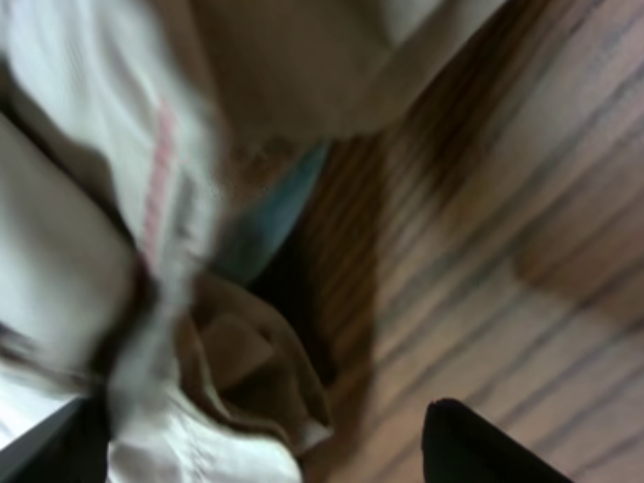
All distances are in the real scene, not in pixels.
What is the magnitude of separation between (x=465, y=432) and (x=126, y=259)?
0.235ft

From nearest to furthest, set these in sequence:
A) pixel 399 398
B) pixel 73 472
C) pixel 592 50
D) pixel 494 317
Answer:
pixel 73 472
pixel 592 50
pixel 494 317
pixel 399 398

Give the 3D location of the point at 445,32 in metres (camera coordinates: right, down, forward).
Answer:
(0.025, -0.043, 0.111)

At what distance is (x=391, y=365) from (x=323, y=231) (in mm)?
42

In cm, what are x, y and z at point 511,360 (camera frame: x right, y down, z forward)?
(4.6, 2.9, 13.6)

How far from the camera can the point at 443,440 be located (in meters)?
0.088

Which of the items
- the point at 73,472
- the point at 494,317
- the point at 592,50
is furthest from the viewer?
the point at 494,317

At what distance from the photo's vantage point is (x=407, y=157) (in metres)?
0.132

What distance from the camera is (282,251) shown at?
0.526 feet

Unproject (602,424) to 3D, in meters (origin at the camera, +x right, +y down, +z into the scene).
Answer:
(0.064, 0.042, 0.131)

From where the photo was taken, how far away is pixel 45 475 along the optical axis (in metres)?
0.068

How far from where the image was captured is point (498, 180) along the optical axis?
0.124 meters

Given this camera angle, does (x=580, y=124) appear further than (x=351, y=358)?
No

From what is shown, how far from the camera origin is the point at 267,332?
0.463ft

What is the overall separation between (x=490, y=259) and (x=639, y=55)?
0.051m

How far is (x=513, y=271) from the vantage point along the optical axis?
12.9 cm

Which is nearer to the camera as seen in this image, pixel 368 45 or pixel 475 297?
pixel 368 45

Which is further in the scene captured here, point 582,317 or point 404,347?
point 404,347

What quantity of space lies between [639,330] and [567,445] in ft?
0.116

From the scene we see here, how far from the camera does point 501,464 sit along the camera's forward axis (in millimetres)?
71

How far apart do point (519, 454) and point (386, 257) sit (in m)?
0.075

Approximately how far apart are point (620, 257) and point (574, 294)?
0.012 meters

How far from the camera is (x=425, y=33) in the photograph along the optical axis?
10.9 centimetres
